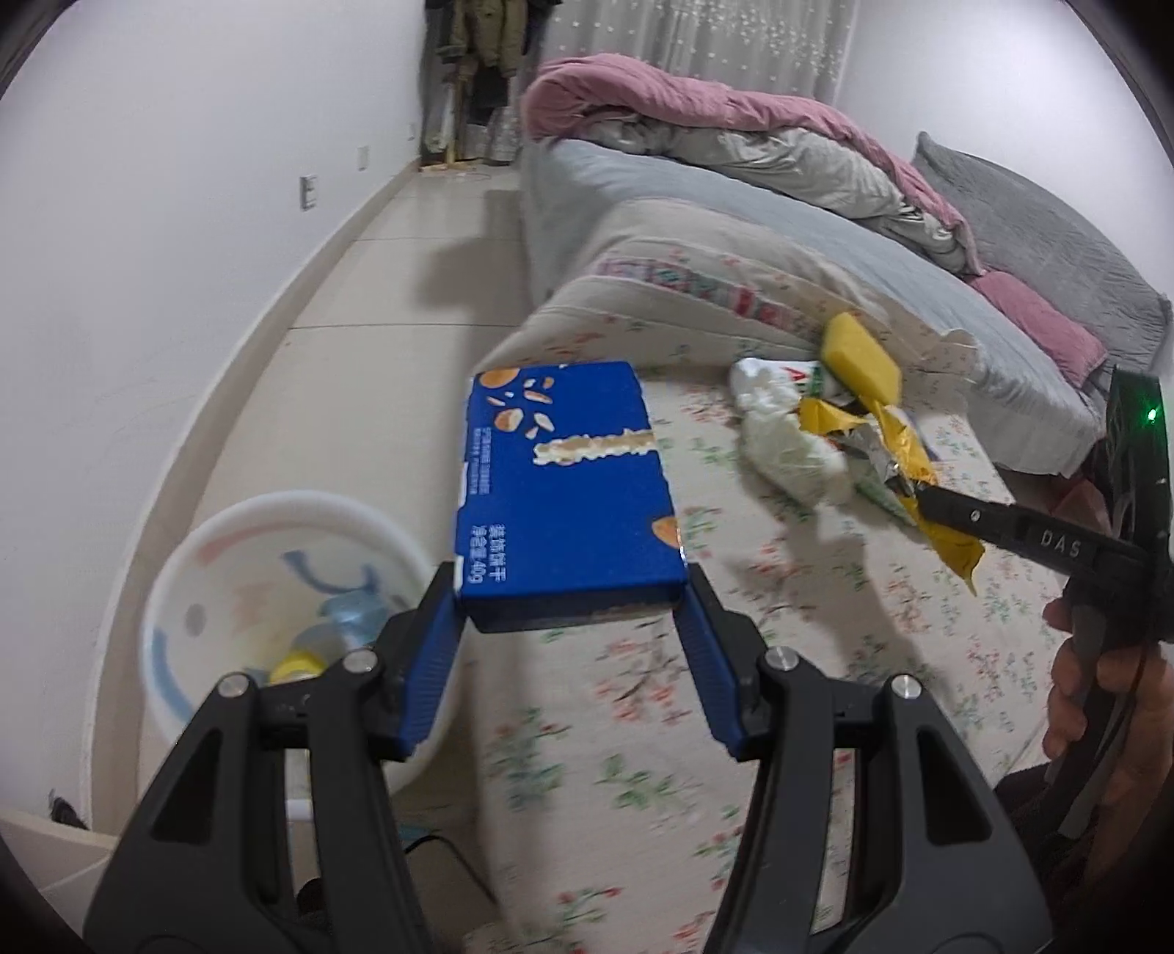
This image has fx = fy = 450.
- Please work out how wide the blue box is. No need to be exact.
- ~55 millimetres
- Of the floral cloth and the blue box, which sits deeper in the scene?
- The floral cloth
